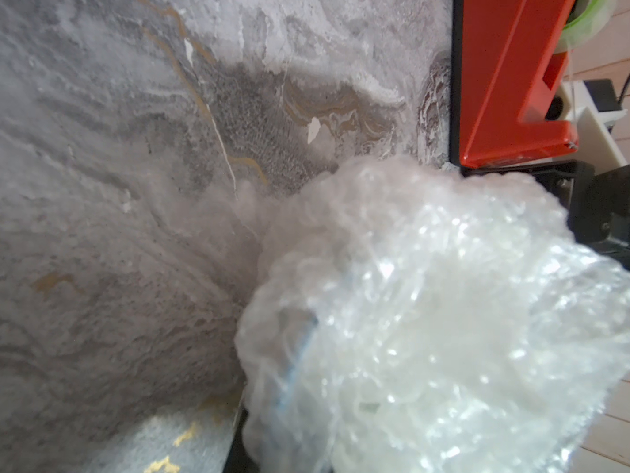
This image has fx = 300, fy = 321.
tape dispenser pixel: (x=507, y=75)
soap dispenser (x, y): No soap dispenser in this image
